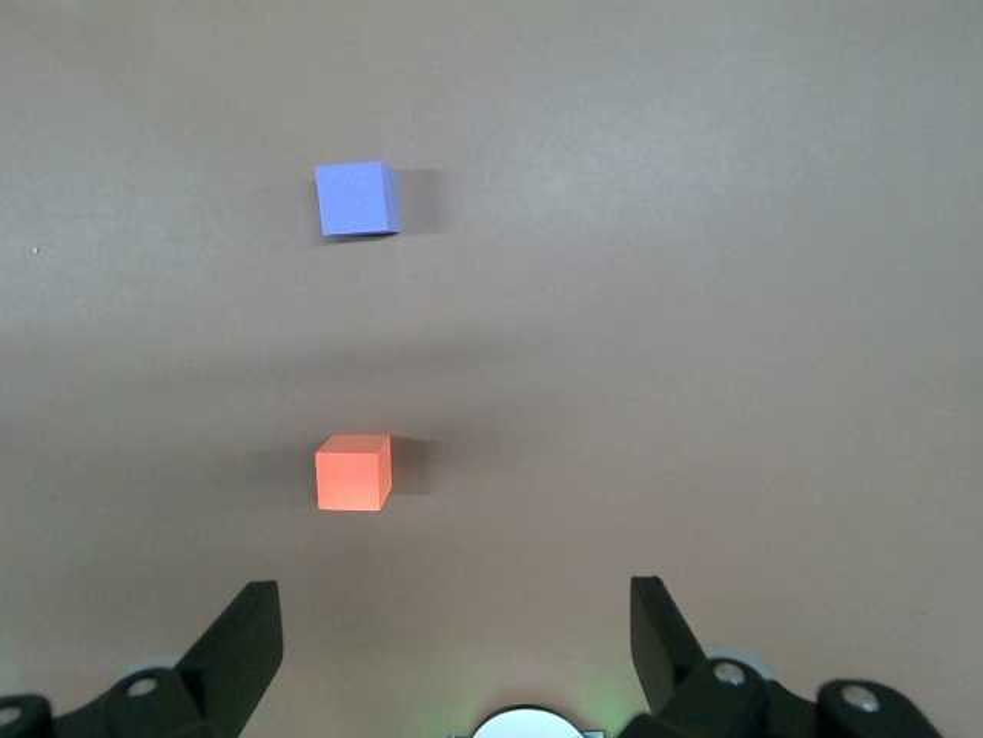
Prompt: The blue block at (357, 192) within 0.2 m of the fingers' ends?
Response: No.

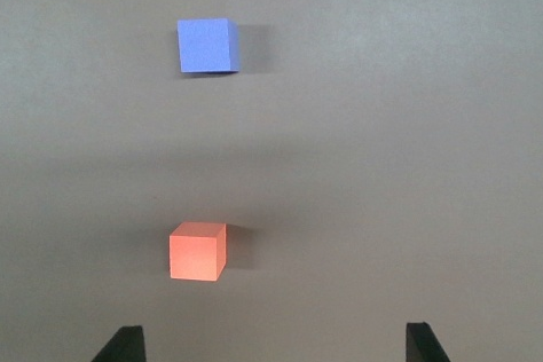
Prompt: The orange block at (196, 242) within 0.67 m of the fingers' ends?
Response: Yes.

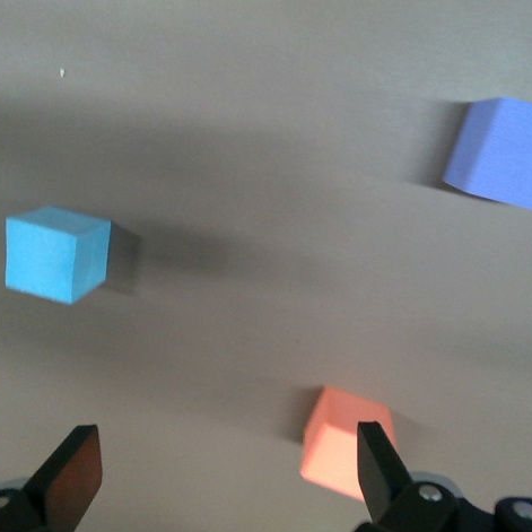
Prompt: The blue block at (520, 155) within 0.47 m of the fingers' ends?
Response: Yes.

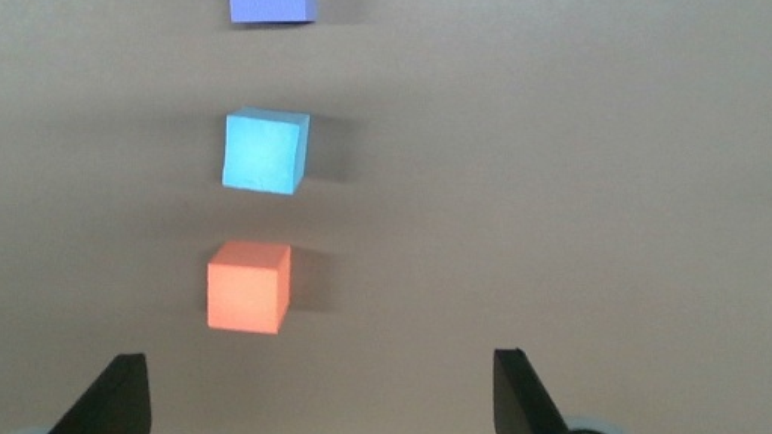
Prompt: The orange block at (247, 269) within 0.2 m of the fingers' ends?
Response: No.

